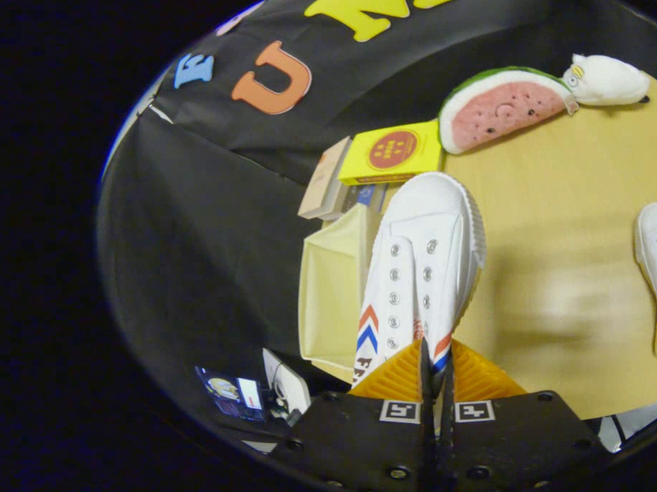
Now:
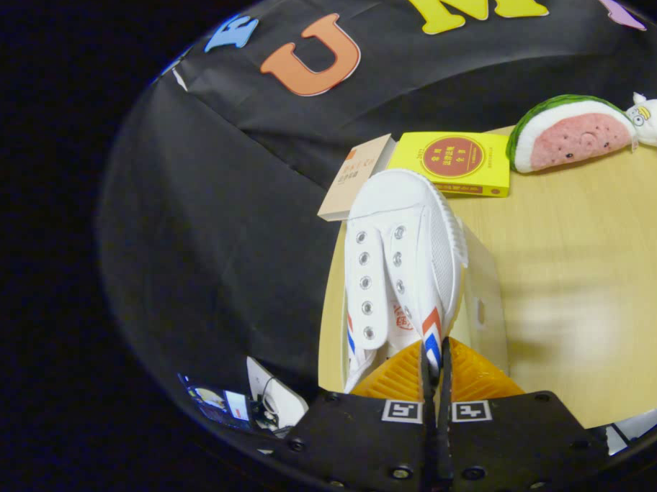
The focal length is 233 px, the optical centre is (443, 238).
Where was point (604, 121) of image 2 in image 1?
[522, 89]
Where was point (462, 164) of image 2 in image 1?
[399, 155]
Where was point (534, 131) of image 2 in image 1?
[450, 113]
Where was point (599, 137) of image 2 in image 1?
[519, 106]
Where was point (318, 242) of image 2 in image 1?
hidden
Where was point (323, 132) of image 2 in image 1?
[299, 142]
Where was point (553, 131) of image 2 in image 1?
[466, 110]
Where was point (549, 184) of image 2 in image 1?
[482, 162]
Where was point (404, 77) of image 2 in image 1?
[352, 83]
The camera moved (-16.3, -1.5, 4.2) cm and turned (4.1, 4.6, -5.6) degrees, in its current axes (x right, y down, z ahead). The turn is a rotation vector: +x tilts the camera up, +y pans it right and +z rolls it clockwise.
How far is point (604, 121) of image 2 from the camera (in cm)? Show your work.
In image 1: (522, 89)
Lens distortion: too large to triangulate
Estimated depth ~ 30.4 cm
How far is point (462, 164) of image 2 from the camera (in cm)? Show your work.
In image 1: (399, 155)
Lens distortion: too large to triangulate
Estimated depth ~ 47.0 cm
